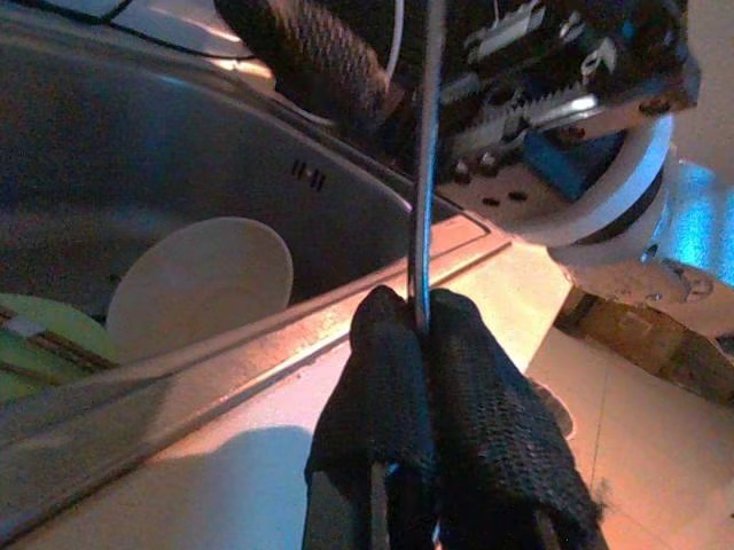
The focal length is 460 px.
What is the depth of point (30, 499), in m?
0.107
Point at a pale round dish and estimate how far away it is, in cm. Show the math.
Location: (201, 281)
Edge pixels: (107, 315), (288, 249)
Apparent size = √((288 − 107)² + (315 − 249)²) = 193 px
Actual size ≈ 16.6 cm
Distance from the camera = focal length × actual size ÷ apparent size = 460 × 16.6 ÷ 193 = 39.6 cm
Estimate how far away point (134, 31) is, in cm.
48.7
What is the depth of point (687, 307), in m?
0.189
